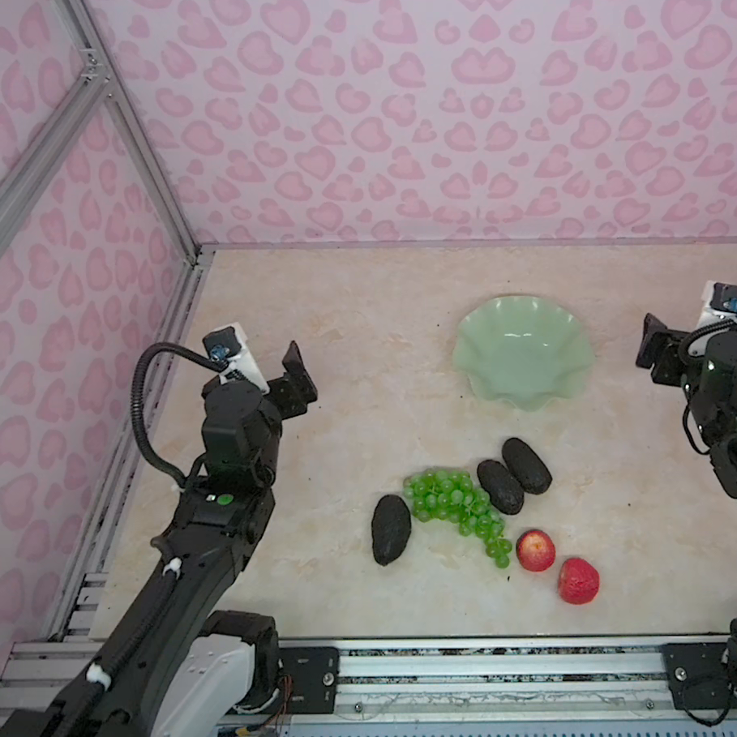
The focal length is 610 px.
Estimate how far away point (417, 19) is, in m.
0.931
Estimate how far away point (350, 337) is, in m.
1.097
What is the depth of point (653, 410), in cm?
99.5
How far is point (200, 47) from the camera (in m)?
0.948
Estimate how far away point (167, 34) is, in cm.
93.2
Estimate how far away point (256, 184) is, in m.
1.158
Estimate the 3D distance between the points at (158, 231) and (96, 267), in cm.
21.0
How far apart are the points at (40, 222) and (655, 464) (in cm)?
96.1
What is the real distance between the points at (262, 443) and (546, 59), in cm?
72.6
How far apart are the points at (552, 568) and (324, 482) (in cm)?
35.7
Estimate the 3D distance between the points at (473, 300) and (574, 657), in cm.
59.3
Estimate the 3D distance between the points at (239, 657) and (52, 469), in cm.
44.9
